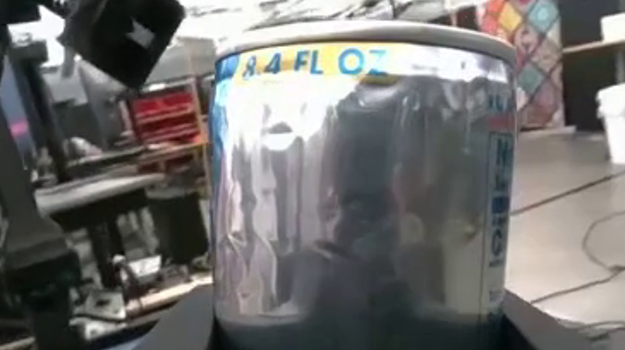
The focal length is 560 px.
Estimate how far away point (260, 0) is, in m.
4.527
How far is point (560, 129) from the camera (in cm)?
525.5
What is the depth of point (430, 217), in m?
0.080
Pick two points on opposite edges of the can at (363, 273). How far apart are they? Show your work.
Actual span ~ 4.6 cm
Edge pixels: (215, 272), (504, 274)
Span in pixels = sqrt((504 - 215)**2 + (274 - 272)**2) = 289 px
